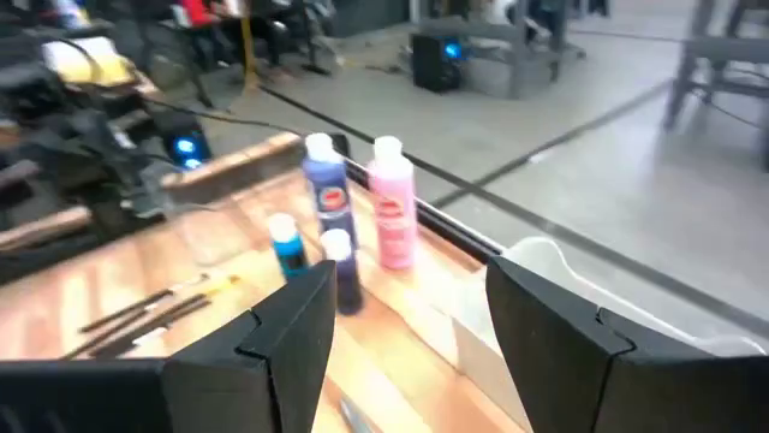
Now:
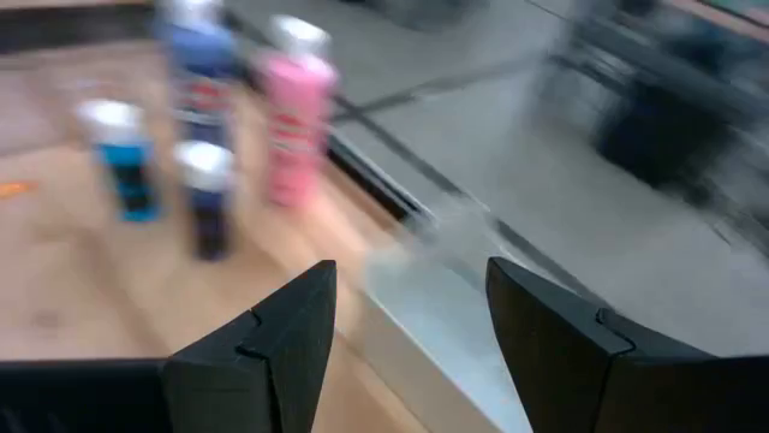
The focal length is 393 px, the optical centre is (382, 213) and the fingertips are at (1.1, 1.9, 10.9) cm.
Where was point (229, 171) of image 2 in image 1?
[352, 247]
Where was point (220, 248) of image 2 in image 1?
[356, 305]
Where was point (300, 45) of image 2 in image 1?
[387, 154]
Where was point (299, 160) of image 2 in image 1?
[402, 233]
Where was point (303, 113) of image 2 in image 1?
[398, 198]
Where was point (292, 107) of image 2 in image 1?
[389, 196]
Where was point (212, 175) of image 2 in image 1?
[341, 249]
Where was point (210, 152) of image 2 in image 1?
[334, 233]
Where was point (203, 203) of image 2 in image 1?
[339, 272]
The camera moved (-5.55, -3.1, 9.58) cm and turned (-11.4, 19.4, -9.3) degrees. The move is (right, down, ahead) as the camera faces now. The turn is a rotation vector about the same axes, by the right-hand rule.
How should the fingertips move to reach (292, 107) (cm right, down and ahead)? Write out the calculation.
Same point in image 1: (389, 196)
Lens distortion: small
With the camera's turn undone = (389, 196) rotated by (11.4, -19.4, 9.3) degrees = (259, 102)
Parallax in x = 259 - 292 = -33 px
Pixels from centre = 259 - 382 = -123 px
Depth = (focal length × move right - pixels from centre × move ahead) / parallax = (393 × (-5.55) - (-123) × 9.58) / (-33) = (-2181.15 - (-1178.34)) / (-33) = -1002.81 / (-33) = 30.4 cm
Right of the camera = (x - centre x) × depth / focal length = (292 - 382) × 30.4 / 393 = -7.0 cm
Down from the camera = (y - centre y) × depth / focal length = (107 - 213) × 30.4 / 393 = -8.2 cm
Offset = (right, down, depth) - fingertips = (-7.0, -8.2, 30.4) - (1.1, 1.9, 10.9) = (-8.1, -10.1, 19.5) cm
Would the fingertips close on that exact spot? no
